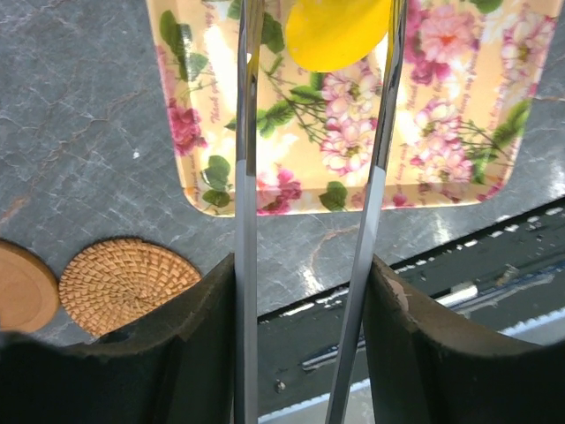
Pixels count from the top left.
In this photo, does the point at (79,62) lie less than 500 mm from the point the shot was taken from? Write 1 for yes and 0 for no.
1
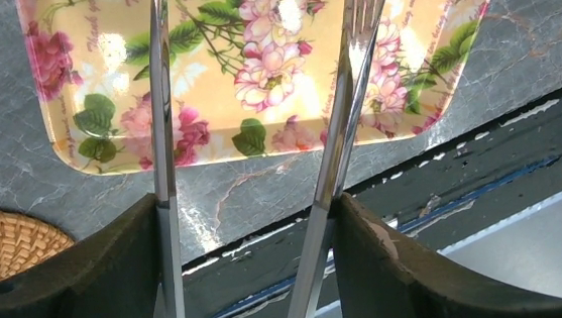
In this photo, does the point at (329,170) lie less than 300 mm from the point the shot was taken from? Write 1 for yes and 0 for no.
1
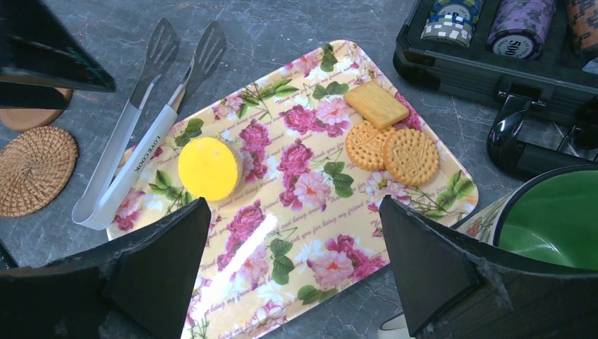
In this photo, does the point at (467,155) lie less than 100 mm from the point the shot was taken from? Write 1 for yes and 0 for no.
0
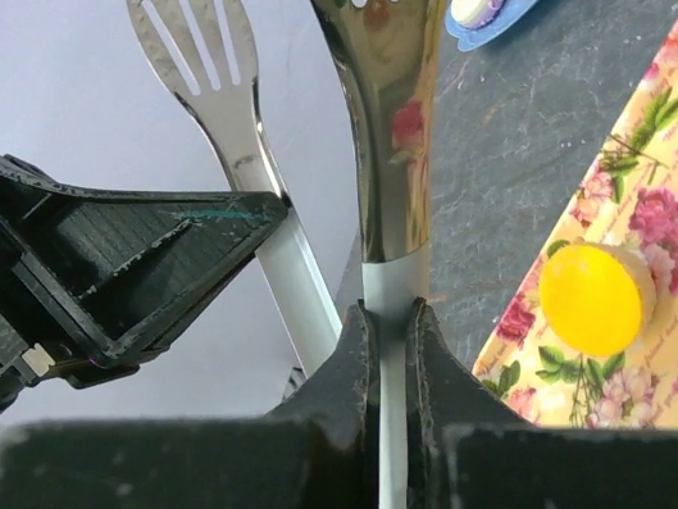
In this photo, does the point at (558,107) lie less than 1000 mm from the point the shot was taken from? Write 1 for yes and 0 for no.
1
